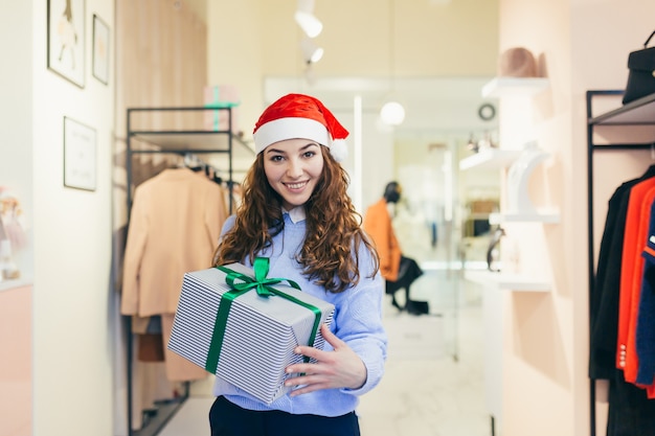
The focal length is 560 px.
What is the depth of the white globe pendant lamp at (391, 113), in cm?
475.8
